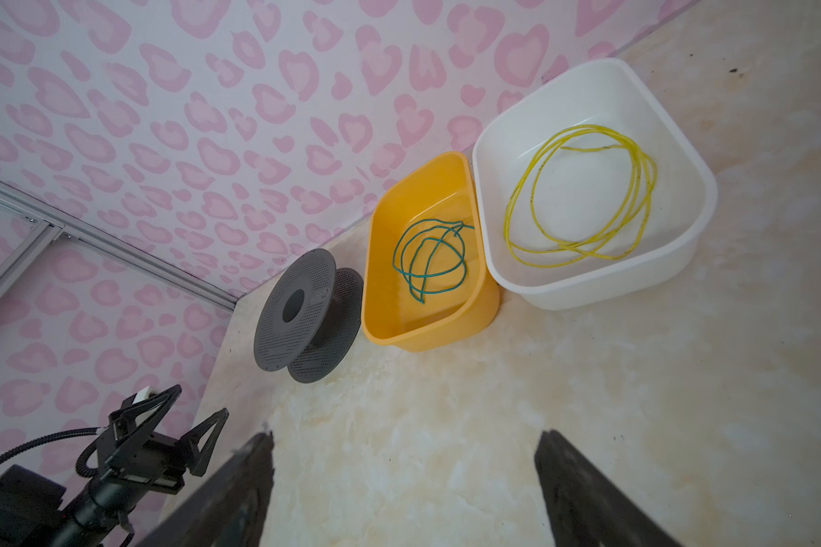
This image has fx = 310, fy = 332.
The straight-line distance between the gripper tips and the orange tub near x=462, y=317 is 20.1 cm.
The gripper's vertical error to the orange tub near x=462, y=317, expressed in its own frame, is 7.5 cm down.
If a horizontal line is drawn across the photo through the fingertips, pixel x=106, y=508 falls below it.
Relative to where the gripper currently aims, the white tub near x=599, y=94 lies 22.0 cm right and 10.3 cm up.
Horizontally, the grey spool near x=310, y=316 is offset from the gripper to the left.
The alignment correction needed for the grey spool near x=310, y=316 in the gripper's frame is 13.2 cm left and 16.4 cm down.
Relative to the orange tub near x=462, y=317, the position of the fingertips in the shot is lower.
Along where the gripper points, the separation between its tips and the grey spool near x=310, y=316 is 31.5 cm.
